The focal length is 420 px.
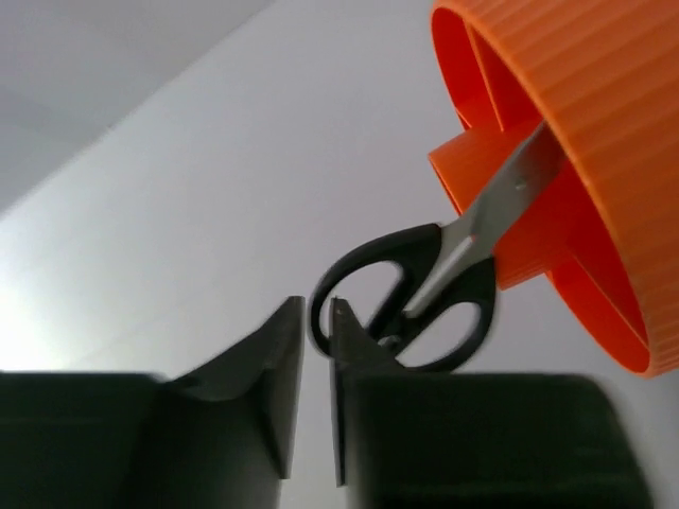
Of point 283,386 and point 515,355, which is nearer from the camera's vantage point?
point 283,386

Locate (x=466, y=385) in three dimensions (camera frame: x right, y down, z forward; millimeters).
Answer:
(11, 10, 33)

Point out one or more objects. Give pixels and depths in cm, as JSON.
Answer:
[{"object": "black-handled steel scissors", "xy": [454, 252], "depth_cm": 14.2}]

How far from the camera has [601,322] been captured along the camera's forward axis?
183 millimetres

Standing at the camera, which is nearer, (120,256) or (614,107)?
(614,107)

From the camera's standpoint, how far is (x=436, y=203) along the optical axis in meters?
0.502

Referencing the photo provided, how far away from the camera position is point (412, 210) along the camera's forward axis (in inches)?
20.13

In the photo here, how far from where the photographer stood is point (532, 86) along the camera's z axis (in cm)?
9.2

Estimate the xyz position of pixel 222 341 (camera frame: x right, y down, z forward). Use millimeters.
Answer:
(-157, 120, 598)

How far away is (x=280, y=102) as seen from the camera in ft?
1.848

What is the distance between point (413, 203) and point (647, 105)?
1.404 feet

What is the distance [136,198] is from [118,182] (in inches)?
1.74

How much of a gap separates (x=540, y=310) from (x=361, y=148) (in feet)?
0.942

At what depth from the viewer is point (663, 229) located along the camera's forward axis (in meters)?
0.089

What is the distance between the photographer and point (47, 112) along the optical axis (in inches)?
21.97

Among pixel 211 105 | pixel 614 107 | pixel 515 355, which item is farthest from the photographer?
pixel 211 105

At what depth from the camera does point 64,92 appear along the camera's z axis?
54.3cm

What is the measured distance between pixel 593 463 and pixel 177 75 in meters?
0.695
